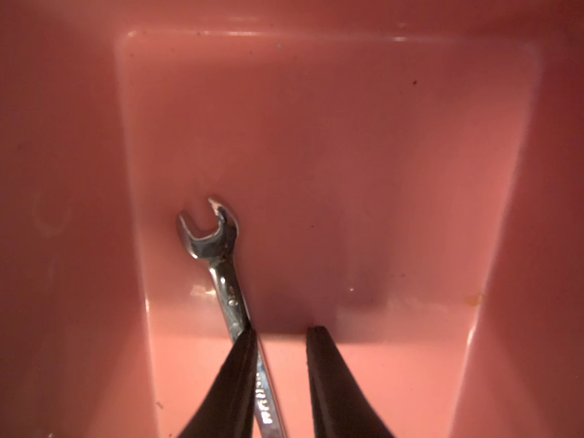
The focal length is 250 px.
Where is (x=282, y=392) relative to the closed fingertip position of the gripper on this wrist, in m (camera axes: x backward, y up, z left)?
(-0.009, -0.019, 0.003)

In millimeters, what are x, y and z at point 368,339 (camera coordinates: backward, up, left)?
(-103, -46, -31)

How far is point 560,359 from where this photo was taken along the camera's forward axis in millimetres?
81

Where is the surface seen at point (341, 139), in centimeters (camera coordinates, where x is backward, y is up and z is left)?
(-8.3, 2.5, -1.6)

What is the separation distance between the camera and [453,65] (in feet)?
0.261

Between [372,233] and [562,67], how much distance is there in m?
0.070

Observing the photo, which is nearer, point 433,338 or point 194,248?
point 194,248

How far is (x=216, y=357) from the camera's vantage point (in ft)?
0.322

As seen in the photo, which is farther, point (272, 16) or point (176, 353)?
point (176, 353)

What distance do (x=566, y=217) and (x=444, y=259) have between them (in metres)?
0.033

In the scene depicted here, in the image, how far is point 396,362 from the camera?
107 millimetres

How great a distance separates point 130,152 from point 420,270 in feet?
0.358

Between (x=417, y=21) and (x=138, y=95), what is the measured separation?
0.087 m

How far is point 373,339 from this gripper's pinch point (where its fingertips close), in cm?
3.6

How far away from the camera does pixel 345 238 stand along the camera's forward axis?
92 millimetres

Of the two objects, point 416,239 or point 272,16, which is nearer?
point 272,16

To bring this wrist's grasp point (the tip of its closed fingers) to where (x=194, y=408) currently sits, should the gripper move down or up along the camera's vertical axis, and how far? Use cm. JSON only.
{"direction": "down", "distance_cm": 2.7}

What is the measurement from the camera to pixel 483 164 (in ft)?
0.289

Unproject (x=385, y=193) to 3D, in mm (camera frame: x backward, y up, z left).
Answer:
(-89, 8, -32)

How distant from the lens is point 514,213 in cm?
9.1

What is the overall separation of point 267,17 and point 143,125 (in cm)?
4.9

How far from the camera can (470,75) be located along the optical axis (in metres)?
0.081

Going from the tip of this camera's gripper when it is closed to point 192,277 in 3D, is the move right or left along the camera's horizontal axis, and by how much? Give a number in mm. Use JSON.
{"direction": "left", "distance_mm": 35}

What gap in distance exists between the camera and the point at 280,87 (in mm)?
78

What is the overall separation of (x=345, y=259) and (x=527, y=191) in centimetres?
6.3
